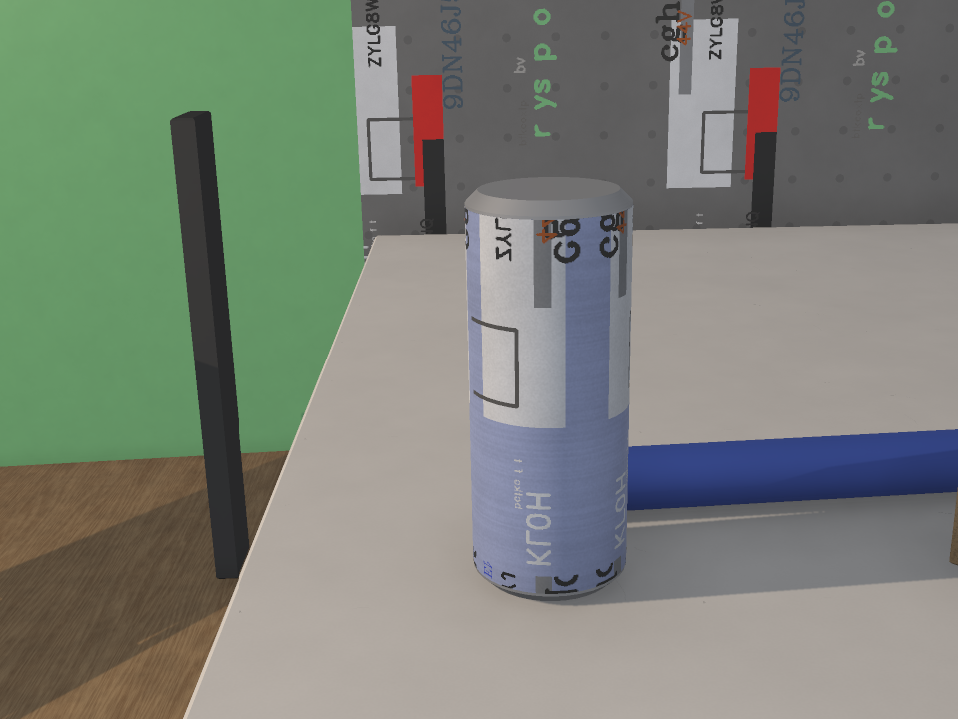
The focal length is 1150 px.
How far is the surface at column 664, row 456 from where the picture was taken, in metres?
It's about 0.44 metres away.
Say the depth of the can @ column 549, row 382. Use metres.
The camera is 0.35 metres from the can @ column 549, row 382.
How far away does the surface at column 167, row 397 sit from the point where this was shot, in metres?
Estimated at 2.92 metres.
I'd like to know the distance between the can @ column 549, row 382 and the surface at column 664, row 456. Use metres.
That's roughly 0.10 metres.
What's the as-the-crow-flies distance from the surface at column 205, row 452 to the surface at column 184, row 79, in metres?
0.95 metres
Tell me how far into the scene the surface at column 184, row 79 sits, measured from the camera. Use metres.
The surface at column 184, row 79 sits about 2.69 metres away.
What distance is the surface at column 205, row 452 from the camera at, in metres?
Estimated at 2.25 metres.
